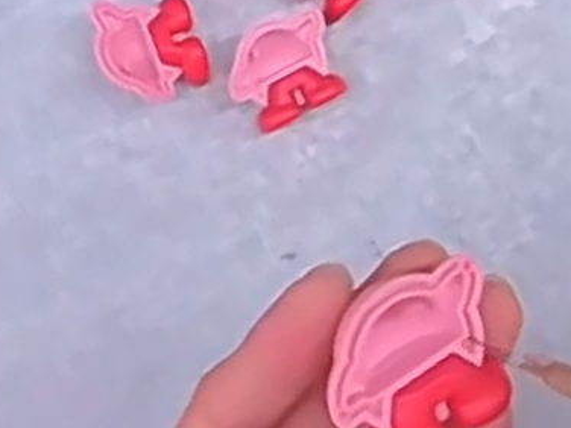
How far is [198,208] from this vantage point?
0.399 m

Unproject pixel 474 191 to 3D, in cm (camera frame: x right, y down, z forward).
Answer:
(6.4, -0.7, 39.6)

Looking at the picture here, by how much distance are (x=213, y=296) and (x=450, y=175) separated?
89 mm

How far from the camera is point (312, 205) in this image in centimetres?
39.7

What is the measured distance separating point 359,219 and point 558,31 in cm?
9.5

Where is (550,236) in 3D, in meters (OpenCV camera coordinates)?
(0.089, 0.007, 0.395)

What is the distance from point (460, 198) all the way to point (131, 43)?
0.121m

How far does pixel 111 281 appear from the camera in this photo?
0.394 meters

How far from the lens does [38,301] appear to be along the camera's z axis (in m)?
0.392

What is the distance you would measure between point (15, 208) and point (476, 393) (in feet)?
0.708

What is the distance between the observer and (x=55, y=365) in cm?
38.9

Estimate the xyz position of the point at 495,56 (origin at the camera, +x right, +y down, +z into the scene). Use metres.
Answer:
(0.072, -0.054, 0.402)

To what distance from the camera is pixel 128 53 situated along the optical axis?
39.4 centimetres

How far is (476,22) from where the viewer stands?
406 millimetres

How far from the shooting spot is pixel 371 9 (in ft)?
1.331

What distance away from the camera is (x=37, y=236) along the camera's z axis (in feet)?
1.297
